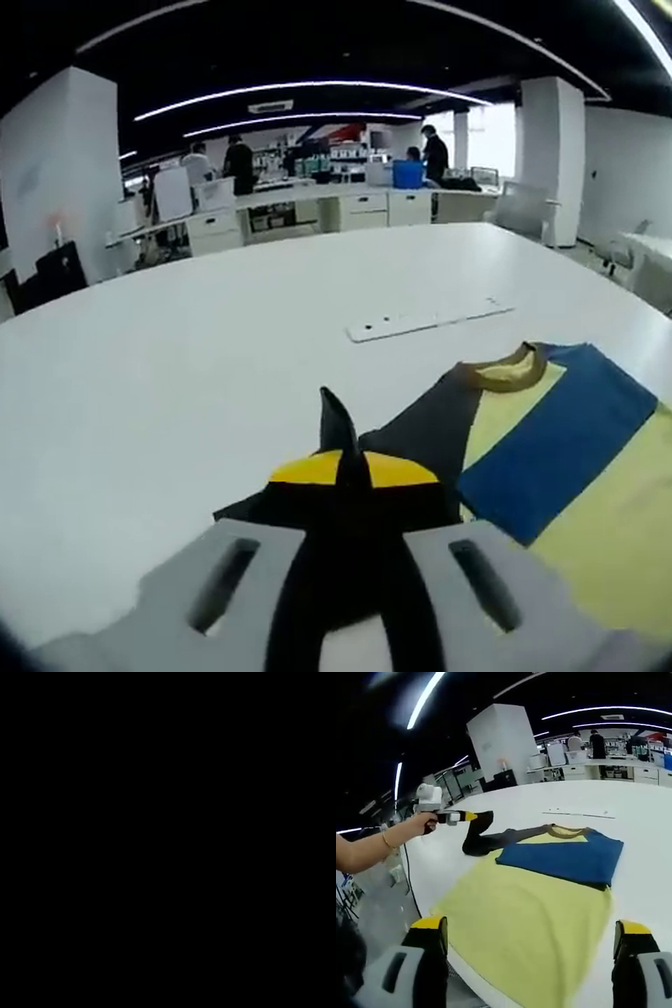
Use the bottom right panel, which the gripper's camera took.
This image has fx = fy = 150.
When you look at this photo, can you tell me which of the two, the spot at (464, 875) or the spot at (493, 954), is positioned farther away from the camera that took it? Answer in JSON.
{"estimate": "spot at (464, 875)"}
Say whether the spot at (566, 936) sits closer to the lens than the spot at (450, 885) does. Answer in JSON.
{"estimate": true}
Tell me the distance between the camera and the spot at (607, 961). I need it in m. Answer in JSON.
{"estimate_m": 0.108}
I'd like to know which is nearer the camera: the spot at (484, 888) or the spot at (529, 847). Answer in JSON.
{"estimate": "spot at (484, 888)"}
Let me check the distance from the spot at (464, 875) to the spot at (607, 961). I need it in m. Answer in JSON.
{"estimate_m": 0.393}
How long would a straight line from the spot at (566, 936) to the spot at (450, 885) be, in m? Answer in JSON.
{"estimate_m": 0.340}
